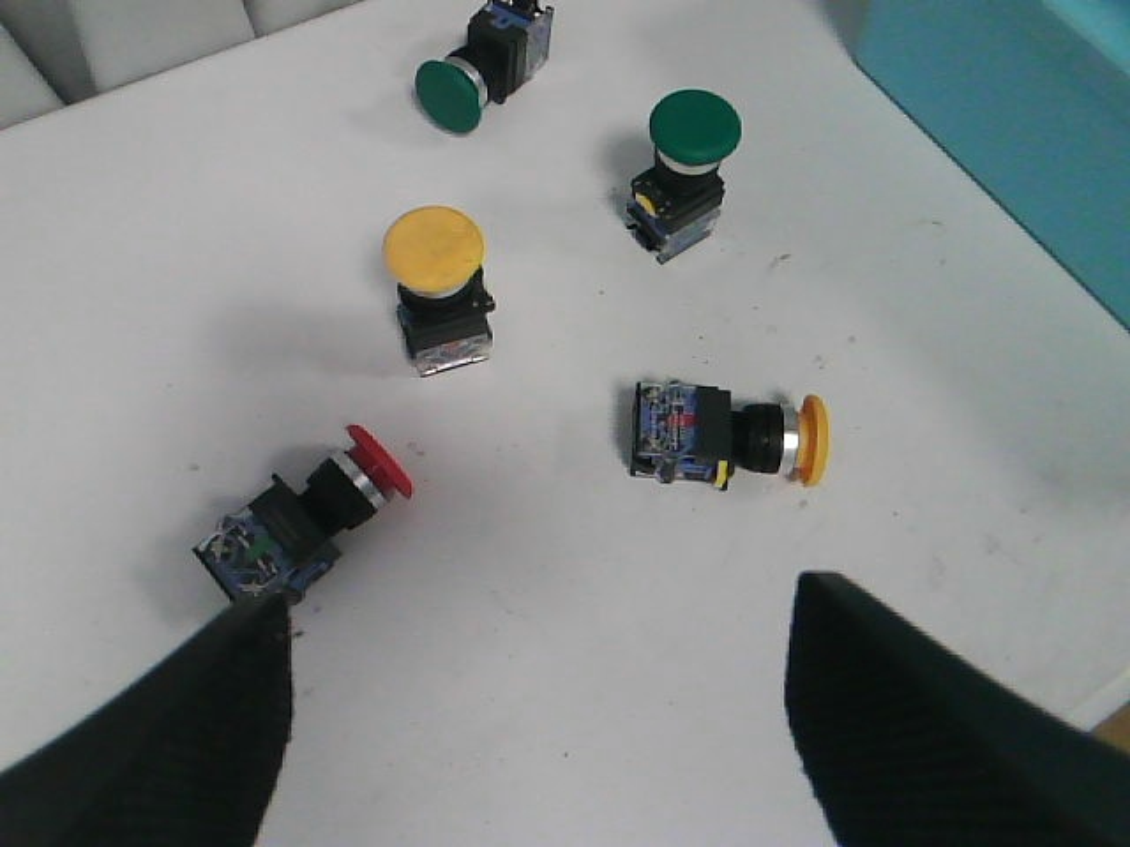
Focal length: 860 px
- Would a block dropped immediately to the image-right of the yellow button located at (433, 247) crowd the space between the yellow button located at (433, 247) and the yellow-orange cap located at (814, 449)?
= yes
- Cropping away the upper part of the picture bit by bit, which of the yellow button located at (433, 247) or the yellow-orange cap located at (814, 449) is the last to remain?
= the yellow-orange cap
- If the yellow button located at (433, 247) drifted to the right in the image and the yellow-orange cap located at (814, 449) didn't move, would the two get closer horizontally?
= yes
